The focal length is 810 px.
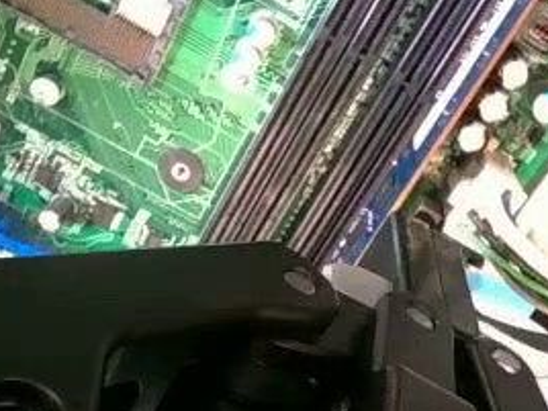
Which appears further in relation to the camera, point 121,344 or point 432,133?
point 432,133

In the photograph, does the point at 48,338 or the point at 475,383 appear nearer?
the point at 48,338

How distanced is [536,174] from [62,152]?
0.413 ft

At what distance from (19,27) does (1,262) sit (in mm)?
138

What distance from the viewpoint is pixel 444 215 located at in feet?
0.65

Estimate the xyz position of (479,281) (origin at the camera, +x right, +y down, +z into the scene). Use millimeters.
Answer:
(52, 19, 201)

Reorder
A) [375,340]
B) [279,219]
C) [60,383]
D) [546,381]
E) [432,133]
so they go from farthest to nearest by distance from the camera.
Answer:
[546,381]
[279,219]
[432,133]
[375,340]
[60,383]

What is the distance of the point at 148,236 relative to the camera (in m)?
0.23

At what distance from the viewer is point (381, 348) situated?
0.11 metres

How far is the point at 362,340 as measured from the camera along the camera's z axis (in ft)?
0.37

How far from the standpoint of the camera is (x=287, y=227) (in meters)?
0.22

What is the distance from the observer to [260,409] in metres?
0.11

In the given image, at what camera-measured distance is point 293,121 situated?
20.7 cm

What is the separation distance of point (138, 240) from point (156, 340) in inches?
5.59

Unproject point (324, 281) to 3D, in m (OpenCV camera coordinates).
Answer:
(0.007, 0.011, 0.118)

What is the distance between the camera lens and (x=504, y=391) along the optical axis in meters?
0.11
